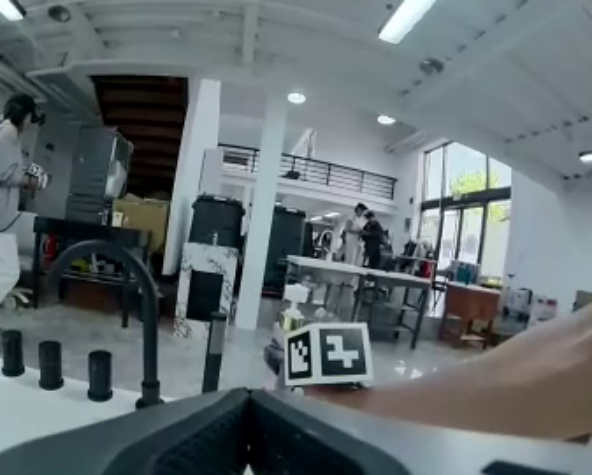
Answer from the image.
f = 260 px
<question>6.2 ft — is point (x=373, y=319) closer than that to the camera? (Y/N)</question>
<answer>N.</answer>
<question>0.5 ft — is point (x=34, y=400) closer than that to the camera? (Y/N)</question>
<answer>N.</answer>
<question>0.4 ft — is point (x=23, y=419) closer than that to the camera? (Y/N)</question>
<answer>N.</answer>
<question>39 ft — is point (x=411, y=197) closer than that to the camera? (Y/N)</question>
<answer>Y.</answer>
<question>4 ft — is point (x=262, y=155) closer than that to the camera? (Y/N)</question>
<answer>N.</answer>
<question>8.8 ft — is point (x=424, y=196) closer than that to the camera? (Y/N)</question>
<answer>N.</answer>
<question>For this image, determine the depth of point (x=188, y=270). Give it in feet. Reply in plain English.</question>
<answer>Relative to the camera, point (x=188, y=270) sits at a depth of 6.6 ft.</answer>
